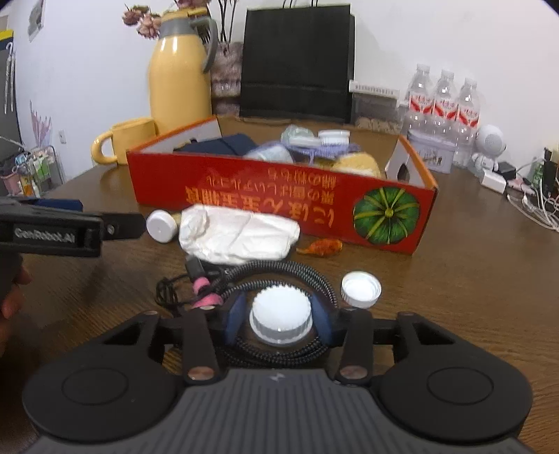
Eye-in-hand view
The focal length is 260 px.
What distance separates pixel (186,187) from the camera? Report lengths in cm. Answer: around 25.8cm
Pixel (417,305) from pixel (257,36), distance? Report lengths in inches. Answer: around 23.9in
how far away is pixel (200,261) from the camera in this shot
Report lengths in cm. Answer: around 18.9cm
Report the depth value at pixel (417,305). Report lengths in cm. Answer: around 17.6cm
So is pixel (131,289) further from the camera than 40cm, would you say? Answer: no
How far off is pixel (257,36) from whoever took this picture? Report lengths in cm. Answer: around 47.3cm
